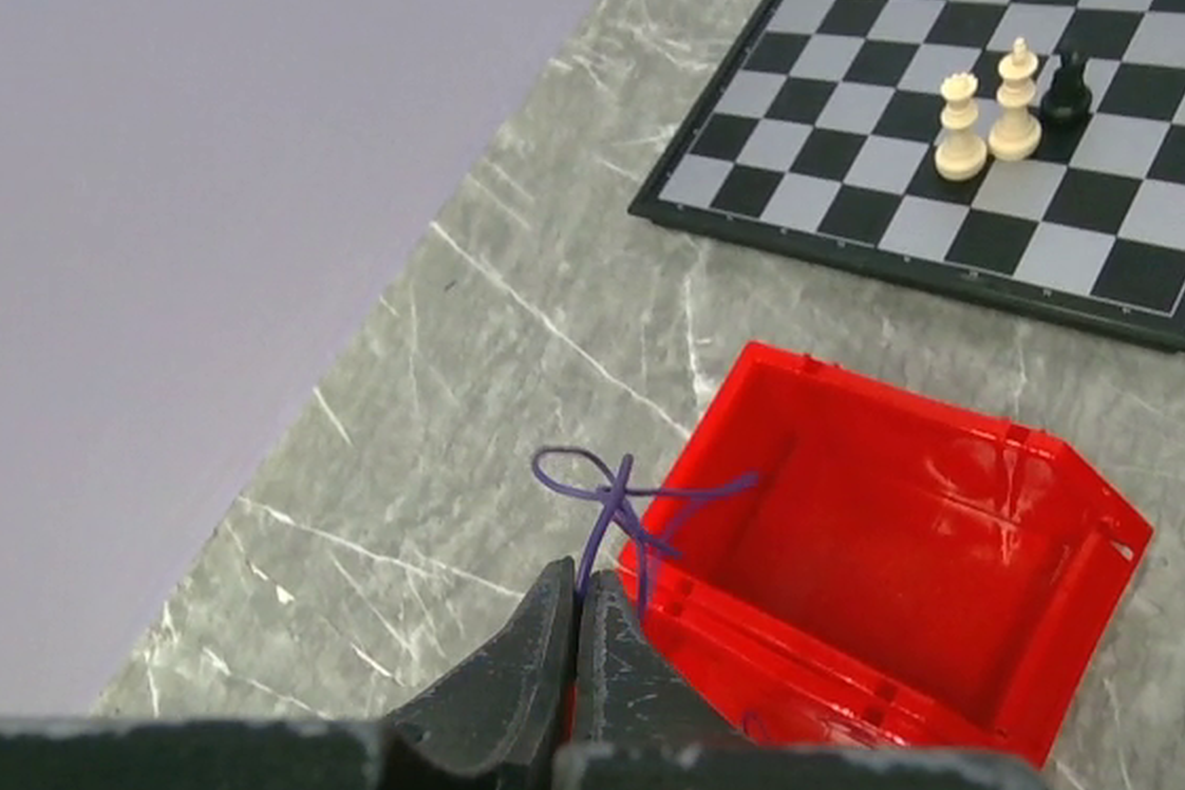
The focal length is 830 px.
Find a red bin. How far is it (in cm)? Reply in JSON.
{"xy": [909, 410], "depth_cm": 33.8}
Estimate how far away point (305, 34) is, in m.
0.489
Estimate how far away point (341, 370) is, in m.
0.585
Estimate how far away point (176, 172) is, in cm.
46.4
